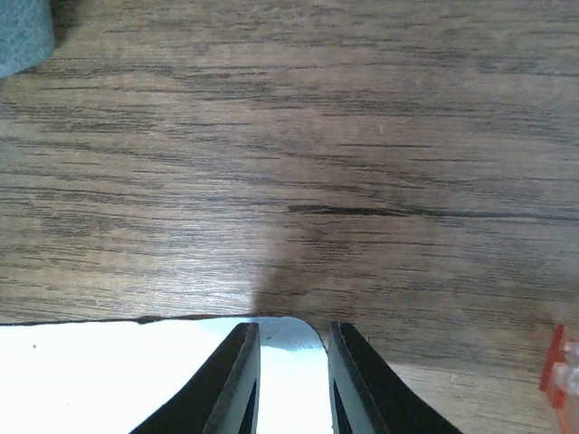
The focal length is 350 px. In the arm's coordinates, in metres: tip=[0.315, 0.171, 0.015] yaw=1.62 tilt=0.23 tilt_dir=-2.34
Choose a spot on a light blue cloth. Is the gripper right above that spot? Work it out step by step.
Light blue cloth: pixel (27, 33)
Going straight down, the gripper lands at: (295, 336)
Error right in the picture ~ -0.050 m
Error up in the picture ~ 0.076 m
Picture right, in the arm's axes = (cos(yaw), sin(yaw)) = (cos(1.62), sin(1.62)) = (-0.049, 0.999)
Picture up, in the arm's axes = (-sin(yaw), cos(yaw)) = (-0.999, -0.049)
Move = error right * picture right + error up * picture up = -0.050 * (-0.049, 0.999) + 0.076 * (-0.999, -0.049) = (-0.073, -0.054) m
New position = tip + move = (0.315, 0.171) + (-0.073, -0.054) = (0.242, 0.117) m
Length of the move = sqrt((-0.073)**2 + (-0.054)**2) = 0.091 m
Lined up (within 0.02 m)? 0.091 >= 0.02, so no
